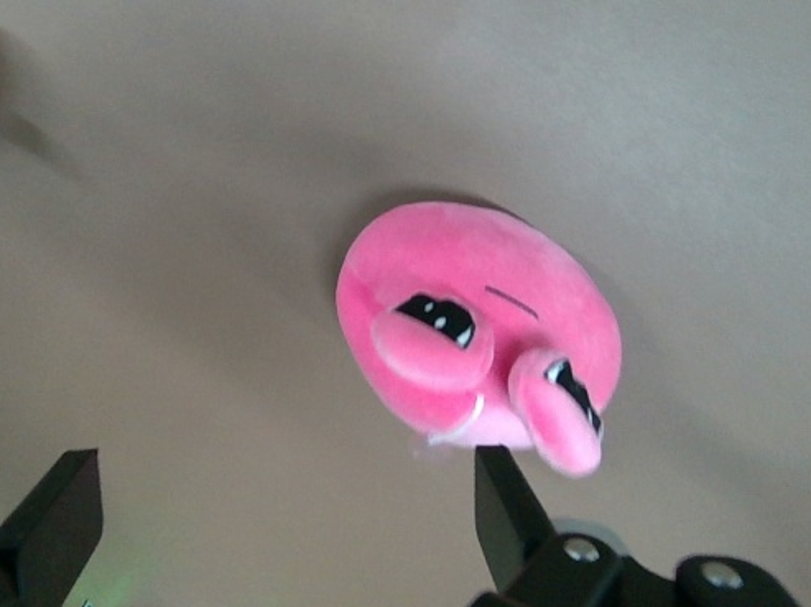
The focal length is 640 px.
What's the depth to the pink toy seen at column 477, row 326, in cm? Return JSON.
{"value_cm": 32.3}
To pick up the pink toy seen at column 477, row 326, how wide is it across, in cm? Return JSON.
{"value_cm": 18.3}
